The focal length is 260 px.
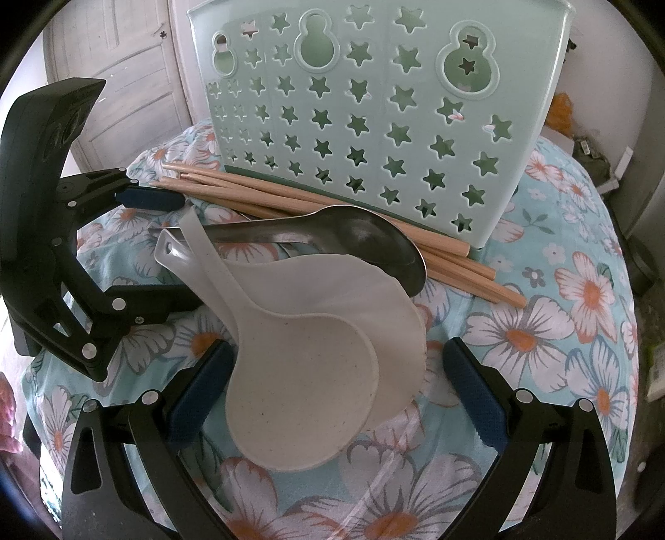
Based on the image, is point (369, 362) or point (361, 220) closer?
point (369, 362)

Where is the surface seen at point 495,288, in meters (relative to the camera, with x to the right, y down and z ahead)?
(0.095, 0.008, 0.135)

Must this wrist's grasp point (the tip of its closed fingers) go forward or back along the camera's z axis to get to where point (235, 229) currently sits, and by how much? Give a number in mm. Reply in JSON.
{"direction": "forward", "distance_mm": 36}

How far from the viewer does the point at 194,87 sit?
1.177 metres

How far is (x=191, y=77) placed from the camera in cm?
111.4

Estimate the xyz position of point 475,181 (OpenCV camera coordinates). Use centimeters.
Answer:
(6.9, -4.7, 11.1)

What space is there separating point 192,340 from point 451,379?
143 millimetres

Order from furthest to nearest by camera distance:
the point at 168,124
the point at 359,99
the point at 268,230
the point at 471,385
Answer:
1. the point at 168,124
2. the point at 268,230
3. the point at 359,99
4. the point at 471,385

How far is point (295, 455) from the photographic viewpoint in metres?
0.075

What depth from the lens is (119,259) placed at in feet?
0.553

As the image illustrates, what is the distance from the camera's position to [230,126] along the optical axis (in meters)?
0.164

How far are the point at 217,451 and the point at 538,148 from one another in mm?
466

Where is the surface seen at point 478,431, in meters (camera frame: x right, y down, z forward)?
(0.054, 0.061, 0.076)

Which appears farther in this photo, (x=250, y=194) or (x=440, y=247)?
(x=250, y=194)

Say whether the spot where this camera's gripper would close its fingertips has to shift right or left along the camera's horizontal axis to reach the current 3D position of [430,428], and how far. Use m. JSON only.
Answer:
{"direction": "right", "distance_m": 0.043}

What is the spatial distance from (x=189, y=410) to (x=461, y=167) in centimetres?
15.9

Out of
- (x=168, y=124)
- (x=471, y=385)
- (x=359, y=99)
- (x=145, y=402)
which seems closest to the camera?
(x=145, y=402)

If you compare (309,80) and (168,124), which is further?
(168,124)

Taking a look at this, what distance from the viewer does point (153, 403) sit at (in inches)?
2.47

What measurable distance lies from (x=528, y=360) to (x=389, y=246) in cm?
11.1

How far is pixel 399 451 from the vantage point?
97 mm

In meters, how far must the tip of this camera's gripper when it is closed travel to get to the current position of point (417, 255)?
0.062

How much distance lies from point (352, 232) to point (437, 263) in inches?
2.09

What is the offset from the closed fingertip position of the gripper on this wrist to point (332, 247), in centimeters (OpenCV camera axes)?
(-0.5, -5.2, 2.1)

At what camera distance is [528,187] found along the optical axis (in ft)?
0.667

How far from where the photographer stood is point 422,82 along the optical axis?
0.086 meters

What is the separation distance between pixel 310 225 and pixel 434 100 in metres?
0.100
